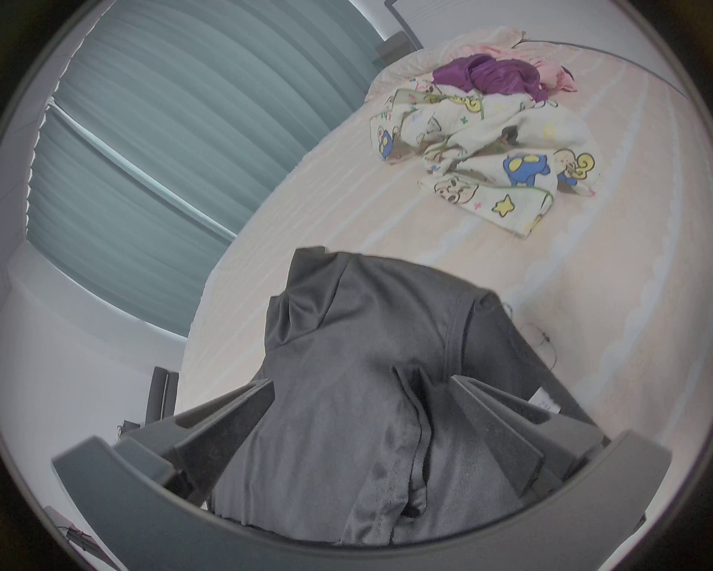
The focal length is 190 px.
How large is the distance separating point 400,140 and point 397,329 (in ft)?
0.854

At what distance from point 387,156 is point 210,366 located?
24.41 inches

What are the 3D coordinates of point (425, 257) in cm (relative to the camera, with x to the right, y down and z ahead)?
(6.4, -2.6, 17.1)

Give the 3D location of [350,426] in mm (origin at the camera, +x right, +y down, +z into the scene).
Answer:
(-5, 112, 134)

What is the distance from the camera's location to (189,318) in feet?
5.536

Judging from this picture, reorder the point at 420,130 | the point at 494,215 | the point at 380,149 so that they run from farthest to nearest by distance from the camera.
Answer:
1. the point at 380,149
2. the point at 420,130
3. the point at 494,215

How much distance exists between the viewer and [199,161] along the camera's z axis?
89.7 centimetres

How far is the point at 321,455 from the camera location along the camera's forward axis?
13.4cm

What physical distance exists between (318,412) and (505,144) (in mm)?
309

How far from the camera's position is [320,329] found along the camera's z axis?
8.07 inches

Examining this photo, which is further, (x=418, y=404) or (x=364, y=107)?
(x=364, y=107)

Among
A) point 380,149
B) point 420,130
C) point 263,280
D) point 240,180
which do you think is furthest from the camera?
point 240,180

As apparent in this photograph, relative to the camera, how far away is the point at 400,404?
0.121 m

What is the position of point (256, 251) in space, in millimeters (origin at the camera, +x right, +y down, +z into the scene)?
(-311, -105, 551)

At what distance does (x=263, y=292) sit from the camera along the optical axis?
0.370 m

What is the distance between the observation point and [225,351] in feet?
1.243

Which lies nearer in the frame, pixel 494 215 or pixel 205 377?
pixel 494 215

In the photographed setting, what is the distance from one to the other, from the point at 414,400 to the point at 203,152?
157.4 centimetres

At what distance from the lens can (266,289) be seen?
14.35 inches

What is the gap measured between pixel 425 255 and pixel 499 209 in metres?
0.080

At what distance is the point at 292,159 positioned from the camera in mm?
1125

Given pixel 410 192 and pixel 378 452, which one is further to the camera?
pixel 410 192

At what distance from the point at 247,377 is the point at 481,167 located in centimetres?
41.1
